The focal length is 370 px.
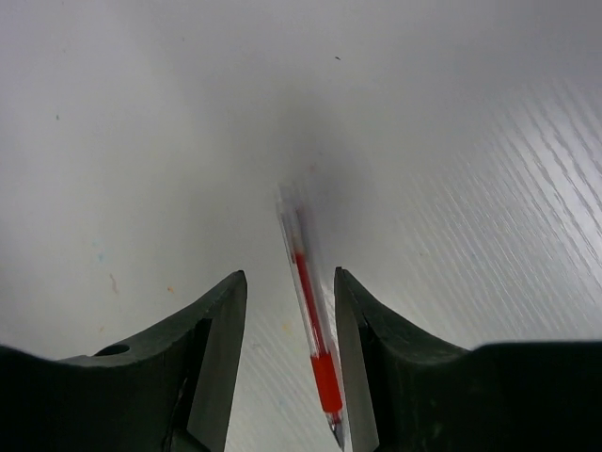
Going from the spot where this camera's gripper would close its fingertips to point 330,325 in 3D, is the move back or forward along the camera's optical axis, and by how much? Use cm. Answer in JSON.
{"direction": "forward", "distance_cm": 3.3}

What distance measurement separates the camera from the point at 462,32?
139mm

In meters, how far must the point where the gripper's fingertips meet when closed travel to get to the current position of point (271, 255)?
0.038

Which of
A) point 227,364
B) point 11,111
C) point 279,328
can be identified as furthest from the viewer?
point 11,111

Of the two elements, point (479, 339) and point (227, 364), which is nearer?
point (227, 364)

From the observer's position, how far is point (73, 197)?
0.722 ft

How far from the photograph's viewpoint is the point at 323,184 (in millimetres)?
169

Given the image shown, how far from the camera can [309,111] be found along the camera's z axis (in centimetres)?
16.4

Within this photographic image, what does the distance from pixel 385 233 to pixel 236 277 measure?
0.069 m

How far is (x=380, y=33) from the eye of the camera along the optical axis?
5.82 inches

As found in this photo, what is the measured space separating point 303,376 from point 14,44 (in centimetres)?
24.6

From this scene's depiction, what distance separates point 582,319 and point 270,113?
0.511ft

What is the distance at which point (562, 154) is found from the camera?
137 millimetres

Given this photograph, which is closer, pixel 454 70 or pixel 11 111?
pixel 454 70

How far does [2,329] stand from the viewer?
0.270 metres

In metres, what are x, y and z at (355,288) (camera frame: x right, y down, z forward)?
(0.016, 0.019, 0.117)

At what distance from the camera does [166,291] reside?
21.2cm

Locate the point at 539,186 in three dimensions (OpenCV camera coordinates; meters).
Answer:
(0.091, -0.016, 0.141)

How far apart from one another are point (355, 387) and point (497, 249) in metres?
0.100

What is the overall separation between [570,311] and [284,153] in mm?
136

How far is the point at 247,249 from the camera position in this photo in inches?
7.42

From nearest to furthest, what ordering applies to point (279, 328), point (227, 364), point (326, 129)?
point (227, 364) → point (326, 129) → point (279, 328)

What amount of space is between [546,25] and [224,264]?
0.554 ft

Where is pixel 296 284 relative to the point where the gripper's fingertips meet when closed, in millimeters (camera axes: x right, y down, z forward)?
(2, 8, 34)

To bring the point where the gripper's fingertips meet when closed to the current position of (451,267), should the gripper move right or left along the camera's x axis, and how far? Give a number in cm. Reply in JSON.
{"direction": "right", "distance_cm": 6.8}

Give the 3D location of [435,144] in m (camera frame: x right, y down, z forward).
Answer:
(0.054, -0.034, 0.150)
